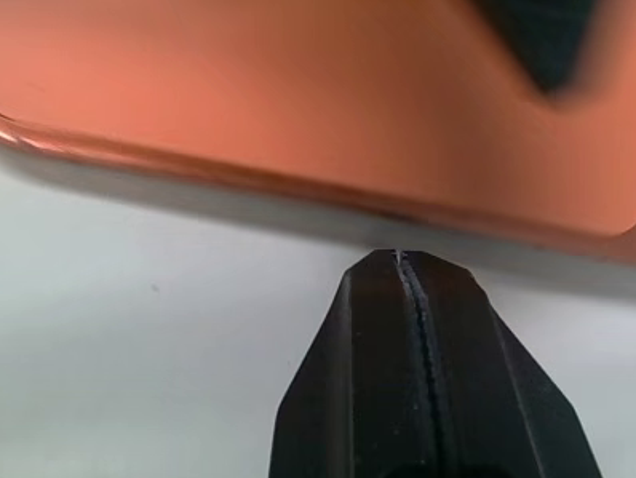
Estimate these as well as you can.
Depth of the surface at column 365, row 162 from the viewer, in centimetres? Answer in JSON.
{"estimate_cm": 9.5}

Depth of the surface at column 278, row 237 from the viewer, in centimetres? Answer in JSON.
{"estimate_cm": 10.1}

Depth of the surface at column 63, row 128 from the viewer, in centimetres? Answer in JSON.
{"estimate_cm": 8.8}

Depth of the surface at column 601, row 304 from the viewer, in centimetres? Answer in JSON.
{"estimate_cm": 11.8}

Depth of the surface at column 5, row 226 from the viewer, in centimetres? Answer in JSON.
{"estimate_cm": 9.4}

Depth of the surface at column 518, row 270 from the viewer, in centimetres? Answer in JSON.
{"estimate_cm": 10.6}

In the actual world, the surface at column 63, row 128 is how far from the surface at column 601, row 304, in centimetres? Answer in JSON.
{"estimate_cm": 9.8}

